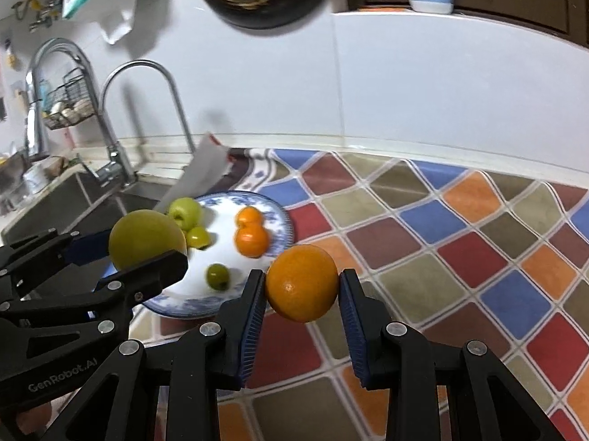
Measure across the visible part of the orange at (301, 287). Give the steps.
Real size: about 3.4 cm
Opposite edges: (301, 244), (301, 322)
Size in the image = 322 - 244 = 78 px
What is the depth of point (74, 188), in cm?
64.0
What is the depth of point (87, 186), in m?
0.622
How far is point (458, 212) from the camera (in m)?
0.330
